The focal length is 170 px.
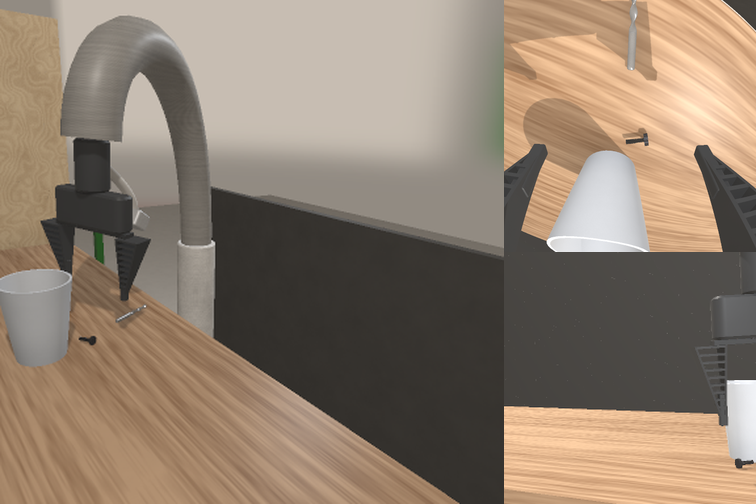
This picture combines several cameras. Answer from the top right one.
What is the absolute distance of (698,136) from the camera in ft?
0.566

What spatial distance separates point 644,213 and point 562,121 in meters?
0.193

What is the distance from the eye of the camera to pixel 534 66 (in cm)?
13.4

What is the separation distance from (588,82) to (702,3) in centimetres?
11.7

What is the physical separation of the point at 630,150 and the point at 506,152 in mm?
166

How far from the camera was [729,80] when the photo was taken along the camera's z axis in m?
0.140

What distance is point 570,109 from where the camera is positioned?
157 millimetres

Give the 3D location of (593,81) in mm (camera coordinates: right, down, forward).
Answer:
(-31, -38, 143)

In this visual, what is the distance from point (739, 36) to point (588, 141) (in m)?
0.177

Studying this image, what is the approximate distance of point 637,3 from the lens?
0.356ft

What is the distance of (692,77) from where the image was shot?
140 mm

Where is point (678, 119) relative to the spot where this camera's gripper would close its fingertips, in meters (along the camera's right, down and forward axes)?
(0.051, -0.022, 0.059)

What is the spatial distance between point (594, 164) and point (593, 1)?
0.471 ft

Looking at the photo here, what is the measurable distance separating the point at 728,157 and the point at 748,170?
0.057 metres

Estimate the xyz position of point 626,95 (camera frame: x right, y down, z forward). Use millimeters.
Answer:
(-3, -26, 150)

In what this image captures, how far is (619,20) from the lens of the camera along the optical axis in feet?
0.381

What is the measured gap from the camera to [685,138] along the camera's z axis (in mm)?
174

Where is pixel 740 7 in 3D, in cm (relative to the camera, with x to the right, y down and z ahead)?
(58.2, -60.3, 62.7)

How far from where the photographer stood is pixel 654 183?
0.211 m

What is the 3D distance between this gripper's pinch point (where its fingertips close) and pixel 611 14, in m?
0.101

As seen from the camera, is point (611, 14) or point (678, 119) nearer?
point (611, 14)
